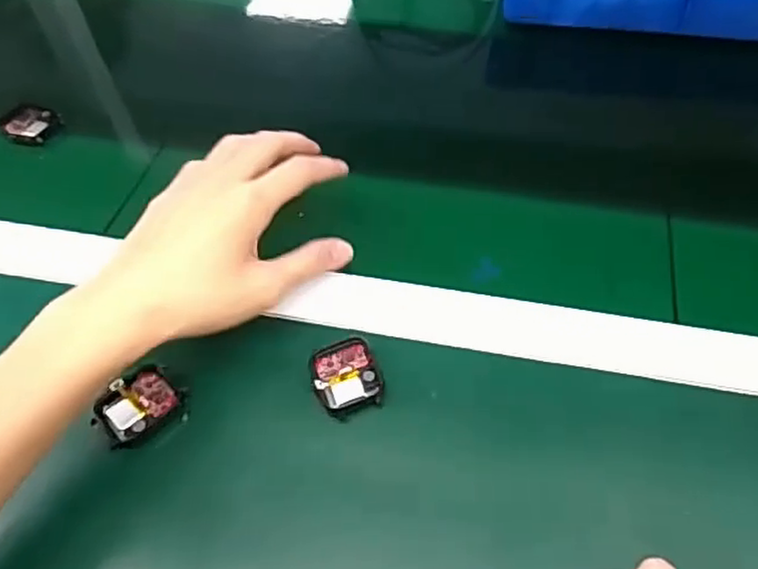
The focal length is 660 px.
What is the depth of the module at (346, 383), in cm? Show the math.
Endpoints: (331, 344), (357, 411)
Actual span ≈ 4.4 cm
Apparent span = √((357 − 331)² + (411 − 344)²) = 72 px
Depth = focal length × actual span / apparent span = 660 × 4.4 / 72 = 40.3 cm
